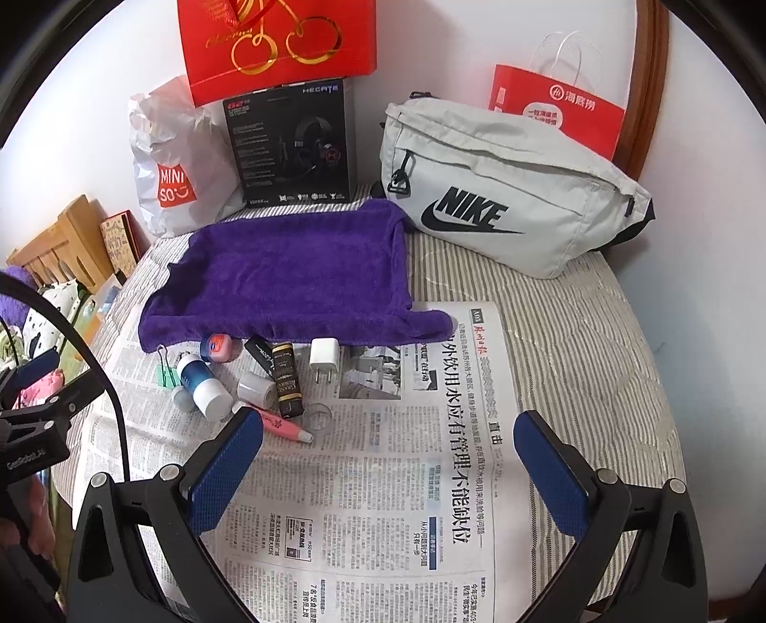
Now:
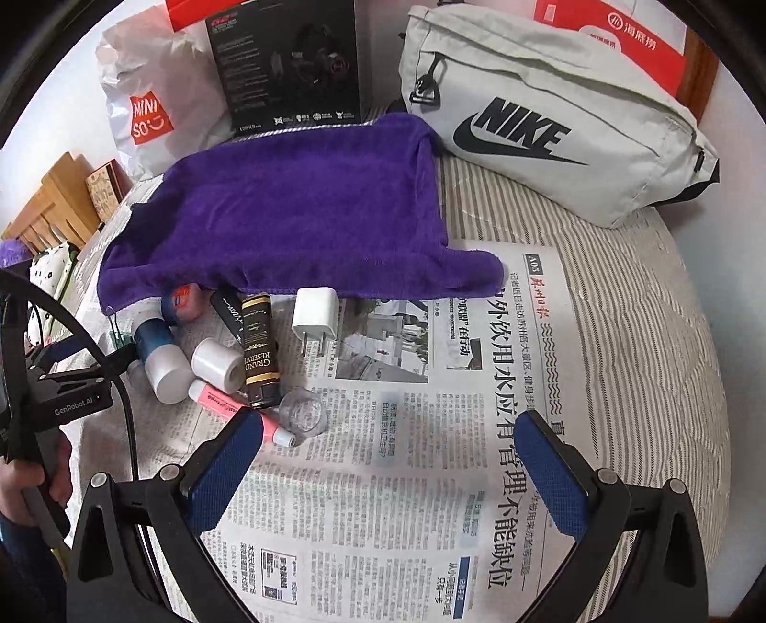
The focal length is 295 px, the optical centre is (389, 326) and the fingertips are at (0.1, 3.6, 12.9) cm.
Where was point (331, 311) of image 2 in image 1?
[335, 354]
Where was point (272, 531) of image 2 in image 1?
[295, 501]
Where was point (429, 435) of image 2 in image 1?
[402, 432]
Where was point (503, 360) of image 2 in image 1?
[452, 383]
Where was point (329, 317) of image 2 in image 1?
[334, 357]
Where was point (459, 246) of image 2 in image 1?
[421, 307]
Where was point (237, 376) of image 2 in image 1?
[272, 397]
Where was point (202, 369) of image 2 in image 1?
[245, 393]
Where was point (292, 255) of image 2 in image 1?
[304, 316]
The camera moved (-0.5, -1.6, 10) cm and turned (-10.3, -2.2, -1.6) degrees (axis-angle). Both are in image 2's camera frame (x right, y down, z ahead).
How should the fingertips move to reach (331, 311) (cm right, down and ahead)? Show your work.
In image 1: (335, 354)
Lens distortion: too large to triangulate
Estimated depth ~ 18.7 cm
Right of the camera = (x - centre x) * depth / focal length = (331 - 389) * 18.7 / 295 = -3.7 cm
Down from the camera = (y - centre y) * depth / focal length = (311 - 326) * 18.7 / 295 = -1.0 cm
From the fingertips = (right, down, depth) - fingertips = (-3.7, -1.0, 18.7) - (0.1, 3.6, 12.9) = (-3.8, -4.6, 5.8) cm
Between the fingers? no
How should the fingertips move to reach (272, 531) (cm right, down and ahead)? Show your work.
In image 1: (295, 501)
Lens distortion: too large to triangulate
Estimated depth ~ 13.6 cm
Right of the camera ~ -7.1 cm
Down from the camera ~ 12.4 cm
From the fingertips = (right, down, depth) - fingertips = (-7.1, 12.4, 13.6) - (0.1, 3.6, 12.9) = (-7.2, 8.8, 0.7) cm
Between the fingers? no
